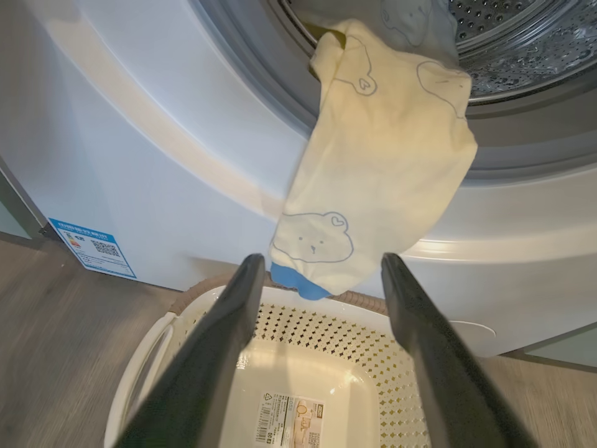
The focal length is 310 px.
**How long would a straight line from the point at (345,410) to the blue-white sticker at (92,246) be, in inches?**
14.3

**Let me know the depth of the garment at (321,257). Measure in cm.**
25.2

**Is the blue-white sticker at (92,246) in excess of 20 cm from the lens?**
yes

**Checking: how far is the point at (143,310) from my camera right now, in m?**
0.420

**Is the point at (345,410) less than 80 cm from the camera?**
yes

